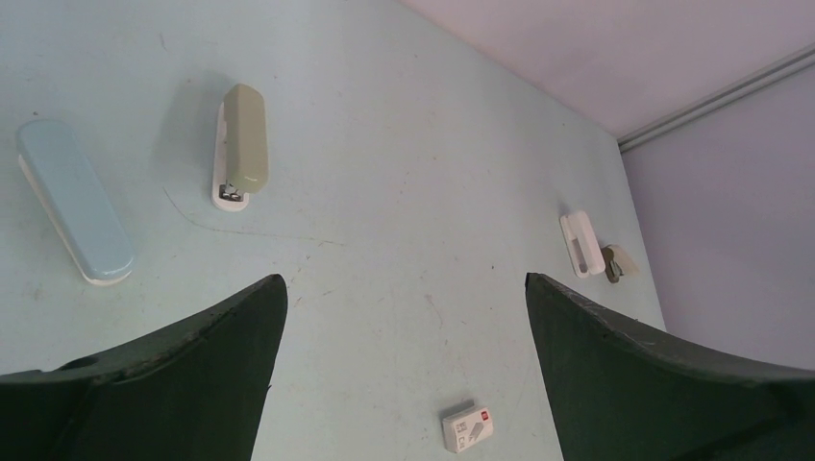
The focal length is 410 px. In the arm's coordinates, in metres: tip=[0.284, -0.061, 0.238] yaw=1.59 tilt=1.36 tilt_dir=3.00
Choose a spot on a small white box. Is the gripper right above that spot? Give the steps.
Small white box: pixel (468, 426)
Spot straight below the gripper: (231, 354)
Gap right in the picture ~ 0.235 m
Gap up in the picture ~ -0.053 m
Picture right, in the arm's axes = (cos(yaw), sin(yaw)) = (cos(1.59), sin(1.59)) = (-0.019, 1.000)
Picture up, in the arm's axes = (-sin(yaw), cos(yaw)) = (-1.000, -0.019)
Move = gap right * picture right + gap up * picture up = 0.235 * (-0.019, 1.000) + (-0.053) * (-1.000, -0.019) = (0.049, 0.236) m
New position = tip + move = (0.284, -0.061) + (0.049, 0.236) = (0.333, 0.175) m
Distance to move = sqrt(0.049**2 + 0.236**2) = 0.241 m
Lined up (within 0.02 m)? 0.241 >= 0.02, so no
